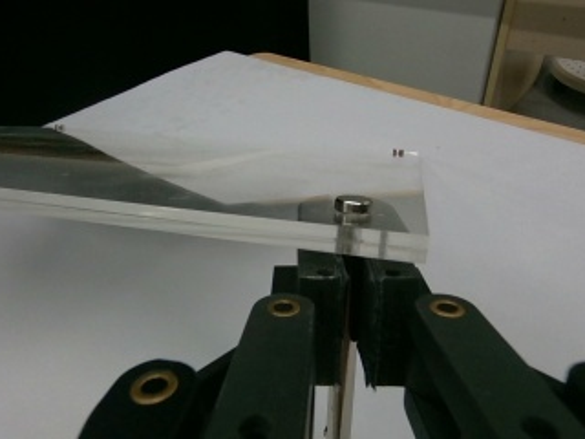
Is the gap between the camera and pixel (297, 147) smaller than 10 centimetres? no
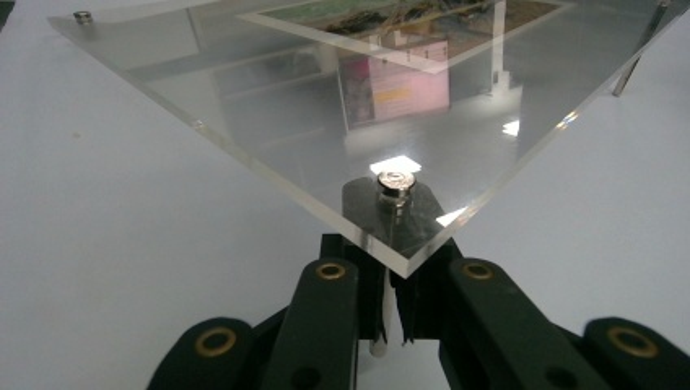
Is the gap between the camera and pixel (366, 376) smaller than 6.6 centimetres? no
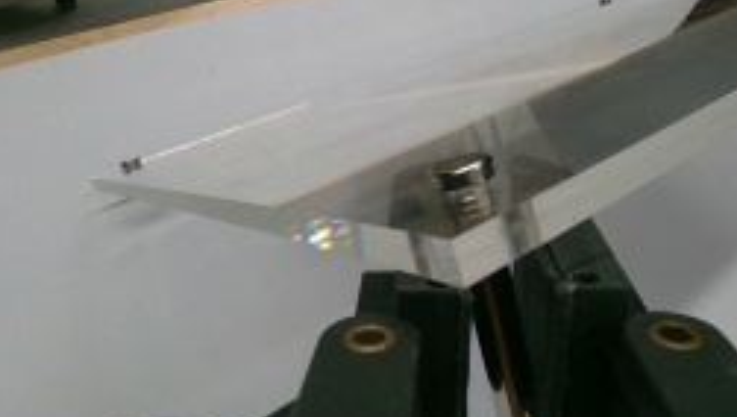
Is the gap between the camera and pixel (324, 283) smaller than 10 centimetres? no
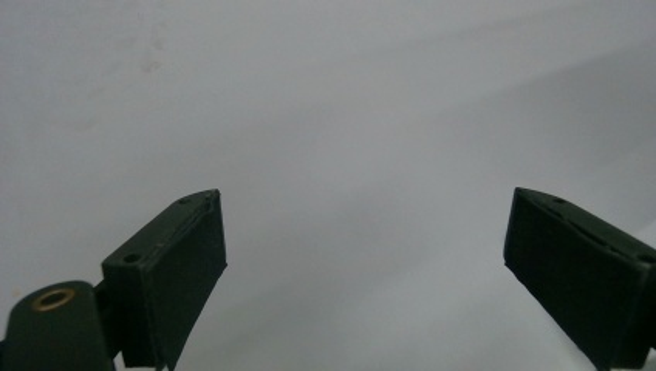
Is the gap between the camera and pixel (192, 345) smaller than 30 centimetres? yes
